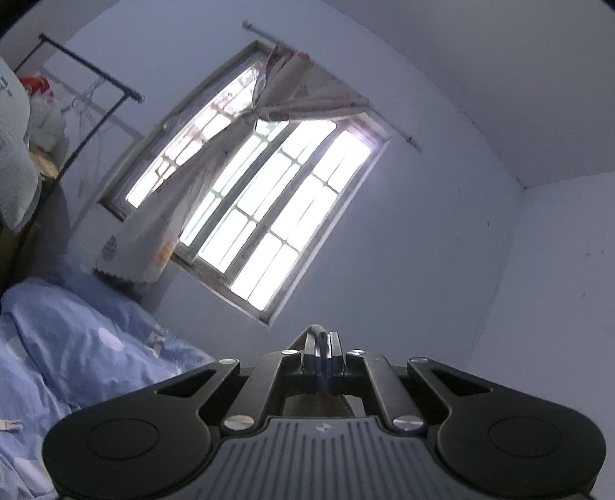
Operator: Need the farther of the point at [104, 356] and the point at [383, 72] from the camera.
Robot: the point at [383, 72]
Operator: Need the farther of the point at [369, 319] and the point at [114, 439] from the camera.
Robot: the point at [369, 319]
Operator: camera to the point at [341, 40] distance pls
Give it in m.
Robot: 1.32 m
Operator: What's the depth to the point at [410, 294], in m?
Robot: 1.39 m
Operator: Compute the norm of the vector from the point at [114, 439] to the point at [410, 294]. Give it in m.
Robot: 1.43 m
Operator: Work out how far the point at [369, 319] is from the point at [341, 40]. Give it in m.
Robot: 1.60 m
